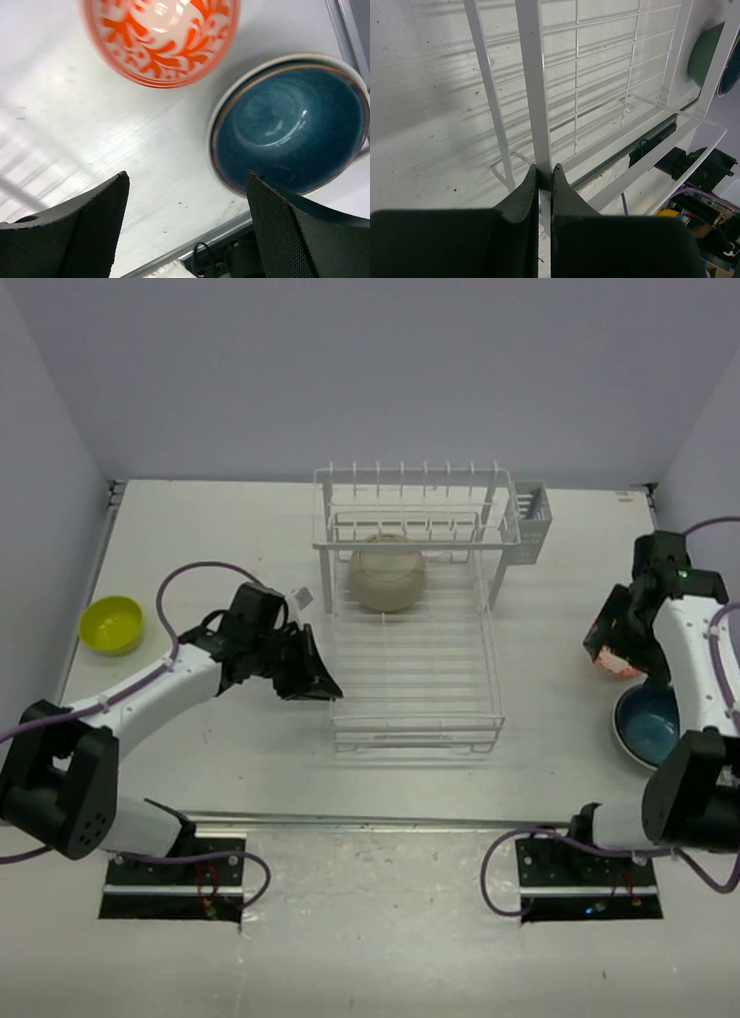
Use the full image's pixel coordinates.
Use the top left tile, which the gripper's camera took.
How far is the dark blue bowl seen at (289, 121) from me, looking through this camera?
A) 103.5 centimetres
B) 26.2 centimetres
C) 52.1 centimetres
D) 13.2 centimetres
B
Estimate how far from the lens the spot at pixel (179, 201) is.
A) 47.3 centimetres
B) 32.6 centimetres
B
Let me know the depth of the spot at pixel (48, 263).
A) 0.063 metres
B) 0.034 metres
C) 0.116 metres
A
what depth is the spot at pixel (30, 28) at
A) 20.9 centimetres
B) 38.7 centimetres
A
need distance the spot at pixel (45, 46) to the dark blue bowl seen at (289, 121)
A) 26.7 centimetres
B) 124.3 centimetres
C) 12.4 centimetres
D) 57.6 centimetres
A
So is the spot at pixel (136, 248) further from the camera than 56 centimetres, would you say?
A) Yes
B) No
B
